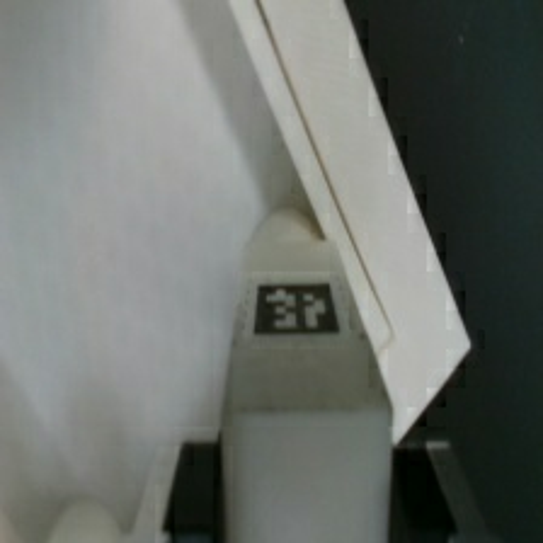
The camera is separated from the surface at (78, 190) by 15.1 centimeters.
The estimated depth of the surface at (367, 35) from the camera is 14.7 centimeters.
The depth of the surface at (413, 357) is 13.8 centimeters.
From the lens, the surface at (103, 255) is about 15.5 centimeters away.
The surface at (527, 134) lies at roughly 15.6 centimeters from the camera.
